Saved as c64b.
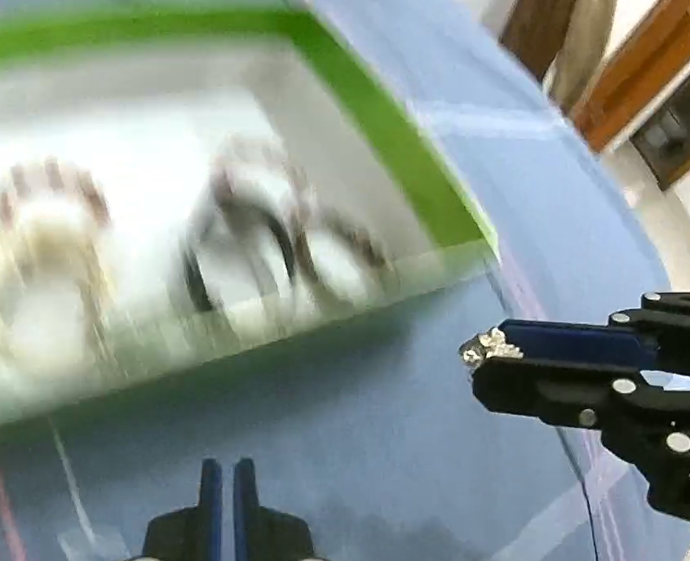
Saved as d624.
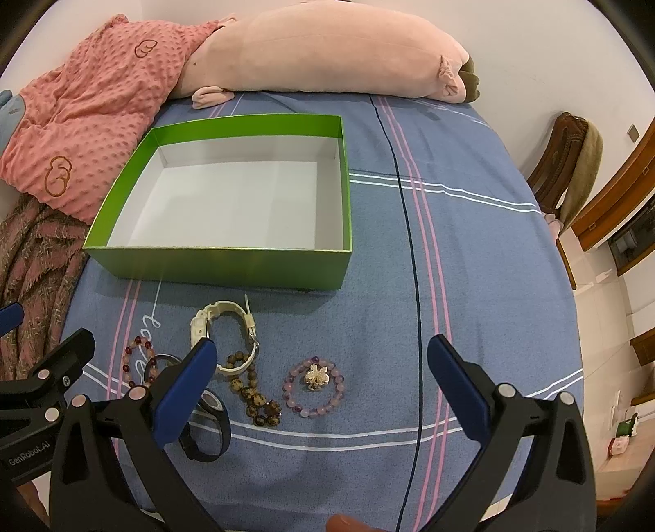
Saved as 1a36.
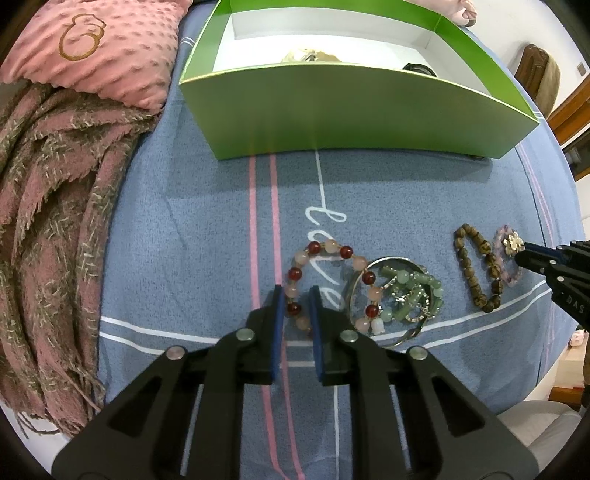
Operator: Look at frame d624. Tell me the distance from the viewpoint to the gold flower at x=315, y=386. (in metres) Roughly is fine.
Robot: 0.21
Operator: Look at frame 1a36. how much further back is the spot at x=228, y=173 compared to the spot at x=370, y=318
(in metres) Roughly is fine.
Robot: 0.02
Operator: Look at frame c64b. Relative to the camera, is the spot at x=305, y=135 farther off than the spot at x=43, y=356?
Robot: yep
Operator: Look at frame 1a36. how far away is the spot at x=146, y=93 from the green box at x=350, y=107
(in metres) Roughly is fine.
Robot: 0.17
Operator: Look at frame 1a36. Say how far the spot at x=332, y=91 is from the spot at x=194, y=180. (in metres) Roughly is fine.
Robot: 0.10
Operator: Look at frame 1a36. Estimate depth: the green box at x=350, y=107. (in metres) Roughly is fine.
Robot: 0.11
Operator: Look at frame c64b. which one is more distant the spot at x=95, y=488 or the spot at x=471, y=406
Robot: spot at x=471, y=406
